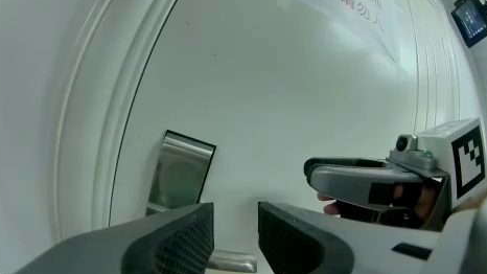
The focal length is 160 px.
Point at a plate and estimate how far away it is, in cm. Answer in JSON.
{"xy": [180, 173], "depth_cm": 20.1}
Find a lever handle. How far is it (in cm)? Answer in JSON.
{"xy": [233, 261], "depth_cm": 15.9}
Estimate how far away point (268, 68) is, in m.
0.22
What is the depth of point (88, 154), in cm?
18.0
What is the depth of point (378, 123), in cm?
24.1
